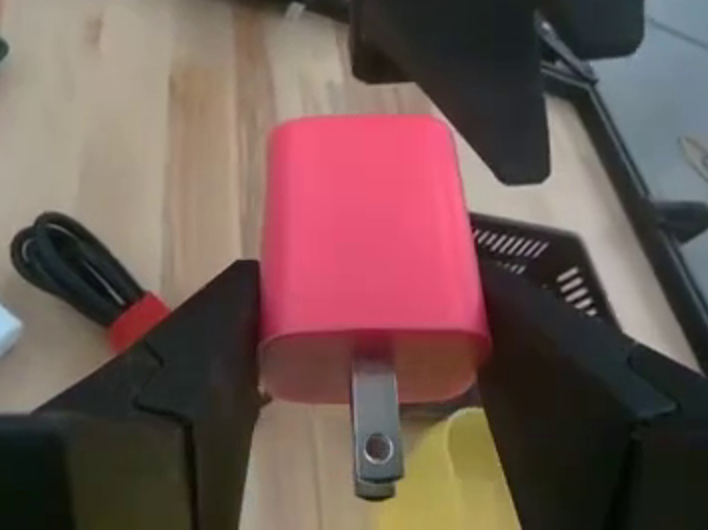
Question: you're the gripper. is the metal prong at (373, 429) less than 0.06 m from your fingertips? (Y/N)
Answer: Y

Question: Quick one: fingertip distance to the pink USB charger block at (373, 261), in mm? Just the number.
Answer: 19

